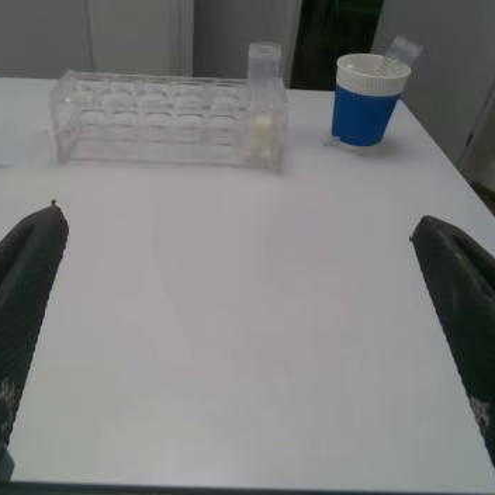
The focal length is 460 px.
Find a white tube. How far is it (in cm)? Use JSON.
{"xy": [263, 108], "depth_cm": 45.4}
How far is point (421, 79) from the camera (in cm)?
147.8
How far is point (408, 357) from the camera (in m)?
0.302
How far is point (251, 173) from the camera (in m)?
0.476
